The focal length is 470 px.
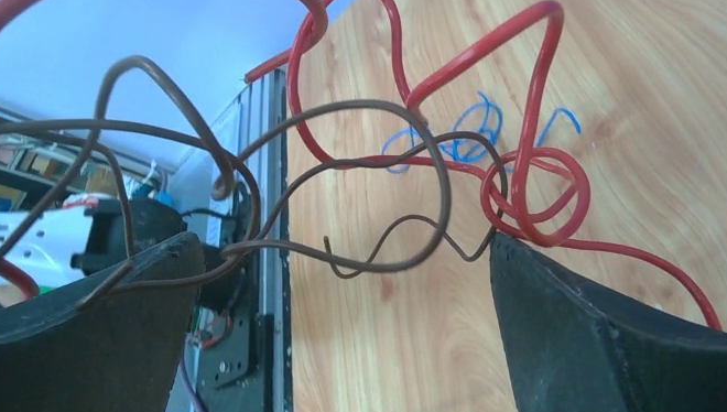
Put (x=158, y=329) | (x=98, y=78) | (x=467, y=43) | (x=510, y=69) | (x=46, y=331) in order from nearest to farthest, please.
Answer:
(x=46, y=331) → (x=158, y=329) → (x=510, y=69) → (x=467, y=43) → (x=98, y=78)

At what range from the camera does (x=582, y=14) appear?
0.293 meters

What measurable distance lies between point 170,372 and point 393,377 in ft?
0.690

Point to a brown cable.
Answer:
(371, 104)

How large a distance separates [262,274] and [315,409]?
0.151 meters

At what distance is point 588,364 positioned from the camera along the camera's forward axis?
8.3 centimetres

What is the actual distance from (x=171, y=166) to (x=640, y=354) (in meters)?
0.802

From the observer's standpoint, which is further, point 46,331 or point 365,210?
point 365,210

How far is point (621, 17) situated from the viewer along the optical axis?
0.272m

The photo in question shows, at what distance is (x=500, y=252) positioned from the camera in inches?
5.33

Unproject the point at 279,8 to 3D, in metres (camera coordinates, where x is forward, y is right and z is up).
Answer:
(0.576, -0.105, 0.246)

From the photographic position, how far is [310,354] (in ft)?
1.261

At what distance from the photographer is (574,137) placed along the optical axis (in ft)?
0.888

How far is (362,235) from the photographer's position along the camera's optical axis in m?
0.383

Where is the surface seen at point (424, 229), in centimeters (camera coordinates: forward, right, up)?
(33.4, 4.3, -1.6)

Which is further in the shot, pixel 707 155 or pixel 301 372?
pixel 301 372

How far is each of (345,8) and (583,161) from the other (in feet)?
1.216

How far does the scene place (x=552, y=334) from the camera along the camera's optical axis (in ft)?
0.326
